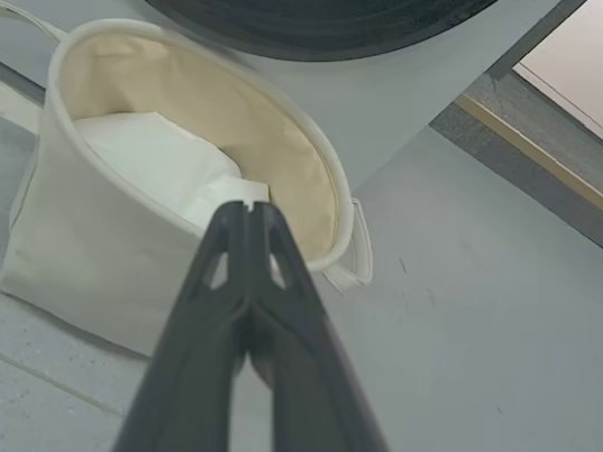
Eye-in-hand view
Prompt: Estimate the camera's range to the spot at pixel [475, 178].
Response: The camera sees the spot at pixel [475, 178] at a depth of 1.3m.

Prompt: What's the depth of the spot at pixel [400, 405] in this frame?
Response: From the lens, the spot at pixel [400, 405] is about 0.8m away.

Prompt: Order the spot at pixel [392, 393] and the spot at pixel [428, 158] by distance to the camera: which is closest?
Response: Looking at the spot at pixel [392, 393] and the spot at pixel [428, 158], what sits nearer the lens is the spot at pixel [392, 393].

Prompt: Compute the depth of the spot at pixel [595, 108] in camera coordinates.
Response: The spot at pixel [595, 108] sits 1.8m from the camera.

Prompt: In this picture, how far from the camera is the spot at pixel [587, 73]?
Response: Relative to the camera, the spot at pixel [587, 73] sits at a depth of 1.7m.

